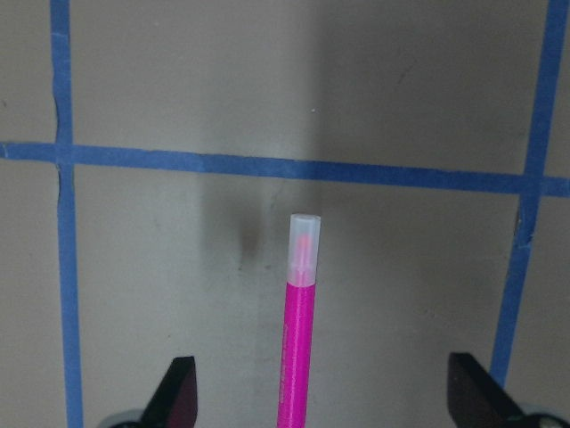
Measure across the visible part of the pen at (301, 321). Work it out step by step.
True span ≈ 1.5 cm
Opposite edges: (284, 320), (312, 322)
Span in the image = sqrt((312 - 284)^2 + (322 - 320)^2) = 28 px
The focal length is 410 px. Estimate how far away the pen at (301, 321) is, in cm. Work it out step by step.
Depth = focal length * true span / span in the image = 410 * 1.5 / 28 = 22.0 cm
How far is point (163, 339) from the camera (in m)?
0.233
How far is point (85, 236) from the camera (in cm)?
22.3
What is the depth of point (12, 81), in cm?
20.8
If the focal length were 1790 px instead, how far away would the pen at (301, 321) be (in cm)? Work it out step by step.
Depth = focal length * true span / span in the image = 1790 * 1.5 / 28 = 95.9 cm
